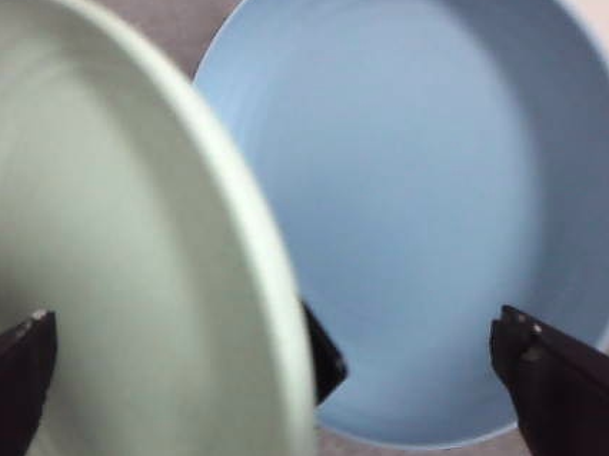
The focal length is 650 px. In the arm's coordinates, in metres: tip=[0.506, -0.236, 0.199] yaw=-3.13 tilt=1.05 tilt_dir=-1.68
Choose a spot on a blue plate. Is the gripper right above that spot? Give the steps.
Blue plate: pixel (441, 169)
Going straight down, the gripper lands at: (277, 331)
Offset right in the image: about 0.080 m
Offset up in the image: about 0.112 m
Image right, in the arm's axes = (cos(yaw), sin(yaw)) = (cos(-3.13), sin(-3.13)) = (-1.000, -0.012)
Image up, in the arm's axes = (-sin(yaw), cos(yaw)) = (0.012, -1.000)
Move = offset right * image right + offset up * image up = 0.080 * (-1.000, -0.012) + 0.112 * (0.012, -1.000) = (-0.079, -0.113) m
Goal = tip + move = (0.506, -0.236) + (-0.079, -0.113) = (0.427, -0.349) m
Distance to move = sqrt((-0.079)^2 + (-0.113)^2) = 0.138 m
Lined up (within 0.02 m)? 0.138 >= 0.02, so no
